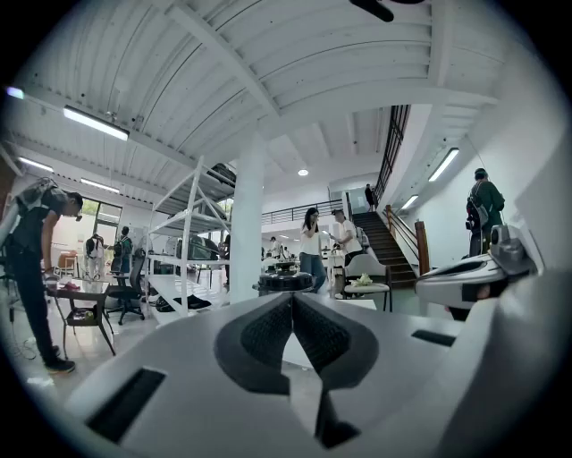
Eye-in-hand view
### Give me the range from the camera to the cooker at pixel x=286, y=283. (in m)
0.515 meters from the camera.

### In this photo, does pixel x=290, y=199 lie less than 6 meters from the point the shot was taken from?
No.

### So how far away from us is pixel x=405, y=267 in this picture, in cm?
Estimated at 247.4 centimeters.

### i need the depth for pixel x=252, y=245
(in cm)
131.6 centimeters or so.

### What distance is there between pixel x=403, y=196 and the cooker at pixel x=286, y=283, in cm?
Straight line: 520.6 centimeters.

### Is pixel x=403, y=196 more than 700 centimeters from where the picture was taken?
No.

